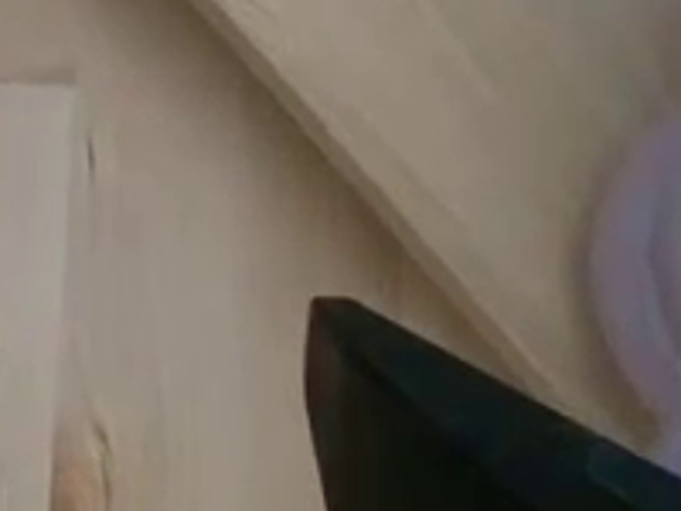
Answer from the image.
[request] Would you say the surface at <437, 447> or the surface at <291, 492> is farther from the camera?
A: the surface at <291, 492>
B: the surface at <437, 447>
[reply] A
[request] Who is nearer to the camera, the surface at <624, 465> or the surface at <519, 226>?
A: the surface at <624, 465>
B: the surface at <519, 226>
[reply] A
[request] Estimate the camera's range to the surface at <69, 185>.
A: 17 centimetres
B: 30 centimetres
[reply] B
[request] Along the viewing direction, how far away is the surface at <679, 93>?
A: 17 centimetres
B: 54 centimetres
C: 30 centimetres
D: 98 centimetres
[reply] C
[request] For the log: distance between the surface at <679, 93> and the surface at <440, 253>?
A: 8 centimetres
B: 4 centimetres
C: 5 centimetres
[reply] A
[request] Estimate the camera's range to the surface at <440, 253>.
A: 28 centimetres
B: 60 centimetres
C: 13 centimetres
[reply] A
